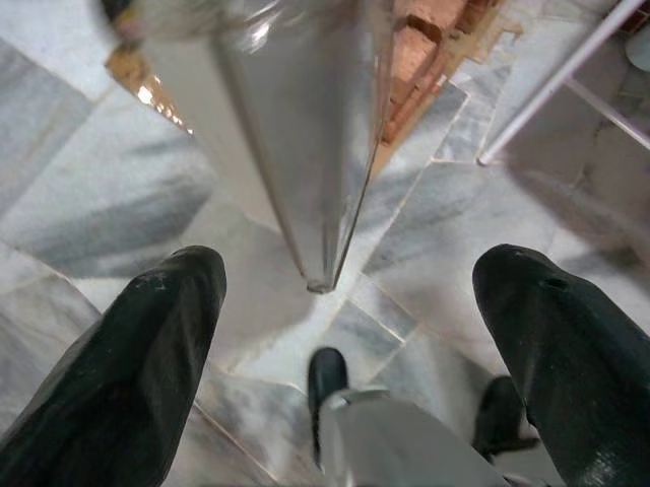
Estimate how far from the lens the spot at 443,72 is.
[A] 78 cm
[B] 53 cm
A
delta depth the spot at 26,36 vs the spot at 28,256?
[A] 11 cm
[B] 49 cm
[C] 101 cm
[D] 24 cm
A
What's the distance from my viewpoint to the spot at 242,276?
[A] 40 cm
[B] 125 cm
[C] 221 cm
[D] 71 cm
D
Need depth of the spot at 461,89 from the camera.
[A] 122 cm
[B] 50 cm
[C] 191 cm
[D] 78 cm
D
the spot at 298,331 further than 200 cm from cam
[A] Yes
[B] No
B
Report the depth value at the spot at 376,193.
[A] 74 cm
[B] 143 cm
A
